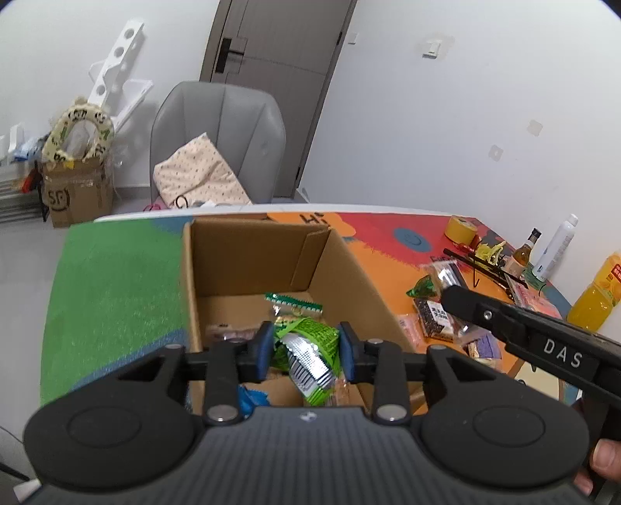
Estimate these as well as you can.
**Question:** Which is farther away in this picture, the open cardboard box at pixel (342,268) or the point at (494,53)? Use a full sentence.
**Answer:** Comparing how far the open cardboard box at pixel (342,268) and the point at (494,53) are from the camera, the farther is the point at (494,53).

**Question:** Of the crumpled green snack packet at pixel (311,356) and the point at (76,142), which has the smaller depth? Use a full sentence.
**Answer:** Between the crumpled green snack packet at pixel (311,356) and the point at (76,142), the lens is nearest to the crumpled green snack packet at pixel (311,356).

**Question:** From the camera, how far is the point at (417,262)? Use a full sentence.
**Answer:** The distance between the camera and the point at (417,262) comes out to 52.1 cm.

**Question:** Does the point at (134,126) or the point at (520,297) sit farther from the camera? Use a full sentence.
**Answer:** Of the point at (134,126) and the point at (520,297), the camera is farther from the point at (134,126).

